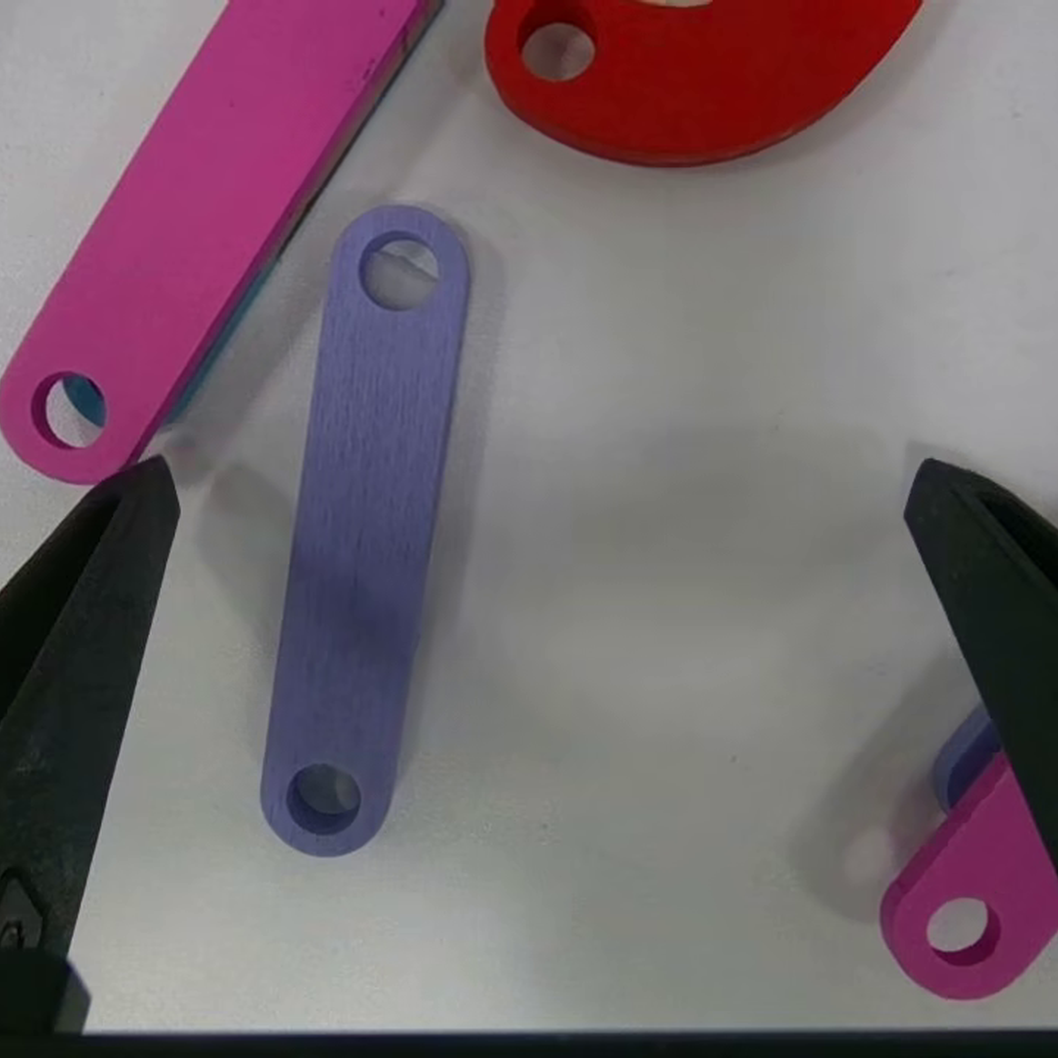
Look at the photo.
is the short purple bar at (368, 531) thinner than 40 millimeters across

Yep.

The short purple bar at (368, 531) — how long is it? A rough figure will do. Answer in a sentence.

The physical length of the short purple bar at (368, 531) comes to roughly 88 millimeters.

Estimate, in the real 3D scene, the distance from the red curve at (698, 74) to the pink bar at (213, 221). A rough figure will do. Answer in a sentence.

The actual distance between the red curve and the pink bar at (213, 221) is close to 64 millimeters.

